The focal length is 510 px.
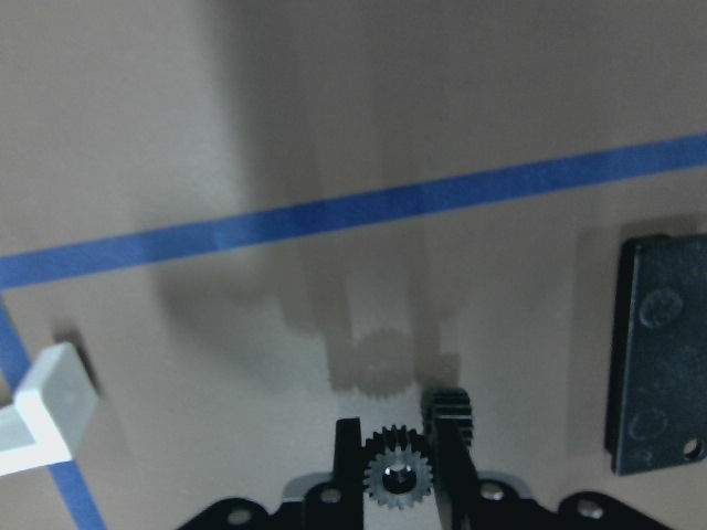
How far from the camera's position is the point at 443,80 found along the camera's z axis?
139 millimetres

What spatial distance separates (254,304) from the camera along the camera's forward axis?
158mm

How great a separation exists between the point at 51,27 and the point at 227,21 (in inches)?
1.70

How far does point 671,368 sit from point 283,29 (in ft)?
0.52

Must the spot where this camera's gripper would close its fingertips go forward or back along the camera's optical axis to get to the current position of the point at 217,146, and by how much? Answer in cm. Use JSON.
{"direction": "back", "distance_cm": 2.0}

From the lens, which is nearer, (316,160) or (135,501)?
(316,160)

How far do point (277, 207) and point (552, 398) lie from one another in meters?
0.12

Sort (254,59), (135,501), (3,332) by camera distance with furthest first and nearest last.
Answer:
(135,501) > (3,332) > (254,59)

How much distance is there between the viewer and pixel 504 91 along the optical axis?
142 millimetres

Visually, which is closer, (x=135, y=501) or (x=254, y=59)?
(x=254, y=59)

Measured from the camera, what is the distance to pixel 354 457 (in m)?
0.13

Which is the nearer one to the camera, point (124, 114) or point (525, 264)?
point (124, 114)

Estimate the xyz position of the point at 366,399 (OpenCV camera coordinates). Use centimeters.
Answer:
(0.3, 4.5, 17.4)

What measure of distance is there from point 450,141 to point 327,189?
0.04m

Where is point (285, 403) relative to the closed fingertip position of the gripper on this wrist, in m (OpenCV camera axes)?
(-0.036, -0.012, 0.011)

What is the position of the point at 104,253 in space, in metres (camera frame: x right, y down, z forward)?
(-0.073, -0.004, 0.148)

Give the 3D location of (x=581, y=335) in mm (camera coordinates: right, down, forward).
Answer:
(76, 23, 172)

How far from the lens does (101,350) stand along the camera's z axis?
0.16 meters

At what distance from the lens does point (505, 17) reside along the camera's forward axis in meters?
0.14

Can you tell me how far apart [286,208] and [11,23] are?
0.266ft

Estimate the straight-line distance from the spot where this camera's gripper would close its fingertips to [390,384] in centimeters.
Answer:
2.2

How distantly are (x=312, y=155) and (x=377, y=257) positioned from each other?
3.6cm

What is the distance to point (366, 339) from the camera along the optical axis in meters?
0.17

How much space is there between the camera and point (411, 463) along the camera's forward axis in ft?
0.48

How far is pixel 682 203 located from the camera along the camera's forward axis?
158 mm

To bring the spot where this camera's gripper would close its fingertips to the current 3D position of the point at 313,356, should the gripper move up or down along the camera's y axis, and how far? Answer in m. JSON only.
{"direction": "up", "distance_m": 0.029}

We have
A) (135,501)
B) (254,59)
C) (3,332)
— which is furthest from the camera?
(135,501)
